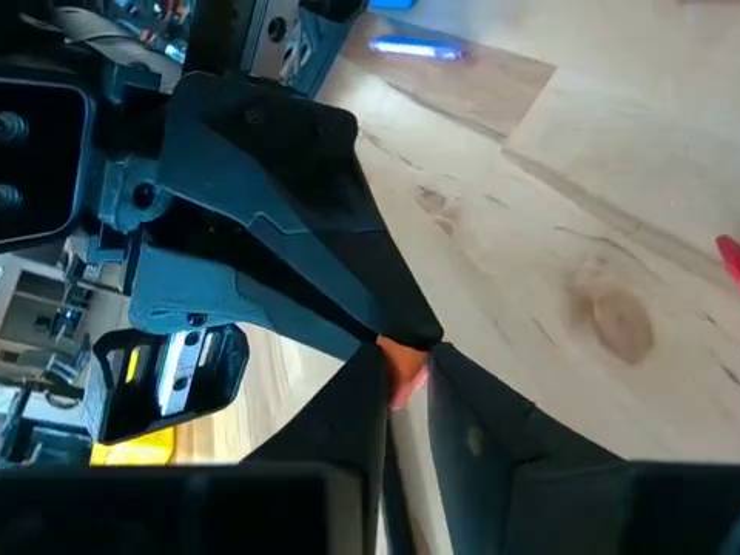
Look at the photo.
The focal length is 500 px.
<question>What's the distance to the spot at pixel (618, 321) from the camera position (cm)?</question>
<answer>15.6</answer>
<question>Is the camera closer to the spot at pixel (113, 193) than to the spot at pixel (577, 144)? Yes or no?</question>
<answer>Yes</answer>
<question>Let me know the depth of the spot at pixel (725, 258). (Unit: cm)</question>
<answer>13.5</answer>
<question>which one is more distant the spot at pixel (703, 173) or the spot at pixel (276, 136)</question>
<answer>spot at pixel (703, 173)</answer>
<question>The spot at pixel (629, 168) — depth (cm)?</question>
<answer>17.1</answer>
